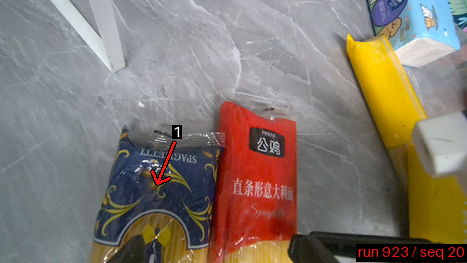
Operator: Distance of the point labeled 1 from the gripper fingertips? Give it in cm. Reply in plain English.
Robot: Measured at the fingertips, my distance to the point labeled 1 is 6.3 centimetres.
